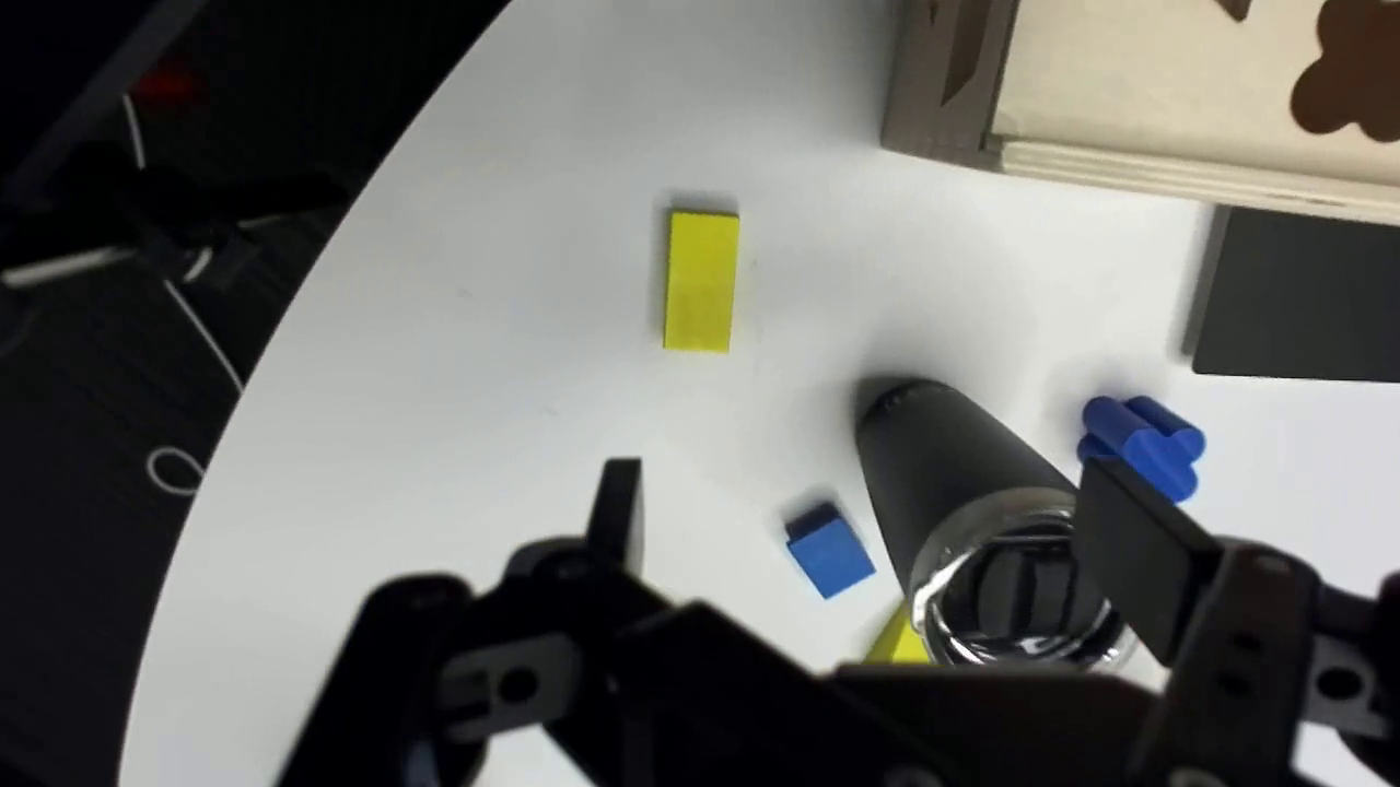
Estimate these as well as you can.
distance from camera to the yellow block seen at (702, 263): 34.2 centimeters
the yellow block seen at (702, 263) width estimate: 2.9 centimeters
